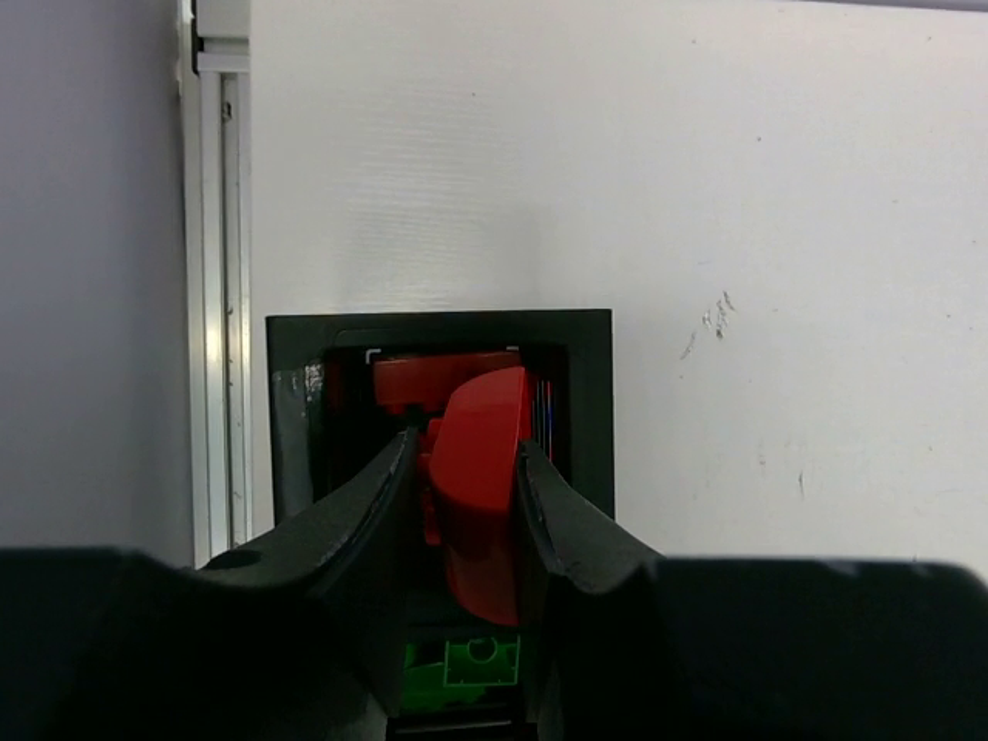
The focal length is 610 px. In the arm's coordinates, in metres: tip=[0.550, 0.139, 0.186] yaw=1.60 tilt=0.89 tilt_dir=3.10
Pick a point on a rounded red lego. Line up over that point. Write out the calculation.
Rounded red lego: at (479, 463)
Where the gripper would land: (467, 446)
Offset right in the picture ≈ 0.002 m
Offset up in the picture ≈ -0.002 m
Picture right, in the arm's axes = (cos(yaw), sin(yaw)) = (cos(1.60), sin(1.60)) = (-0.029, 1.000)
Picture up, in the arm's axes = (-sin(yaw), cos(yaw)) = (-1.000, -0.029)
Move = offset right × picture right + offset up × picture up = 0.002 × (-0.029, 1.000) + (-0.002) × (-1.000, -0.029) = (0.002, 0.002) m
Target = tip + move = (0.550, 0.139) + (0.002, 0.002) = (0.552, 0.141) m
Distance to move = √(0.002² + 0.002²) = 0.003 m
Lined up already (within 0.02 m)? 0.003 < 0.02, so yes
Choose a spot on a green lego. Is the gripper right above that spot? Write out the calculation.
Green lego: at (479, 663)
Where the gripper would land: (467, 446)
Offset right in the picture ≈ 0.010 m
Offset up in the picture ≈ -0.104 m
Picture right, in the arm's axes = (cos(yaw), sin(yaw)) = (cos(1.60), sin(1.60)) = (-0.029, 1.000)
Picture up, in the arm's axes = (-sin(yaw), cos(yaw)) = (-1.000, -0.029)
Move = offset right × picture right + offset up × picture up = 0.010 × (-0.029, 1.000) + (-0.104) × (-1.000, -0.029) = (0.104, 0.013) m
Target = tip + move = (0.550, 0.139) + (0.104, 0.013) = (0.654, 0.152) m
Distance to move = √(0.104² + 0.013²) = 0.105 m
Lined up (within 0.02 m)? 0.105 ≥ 0.02, so no
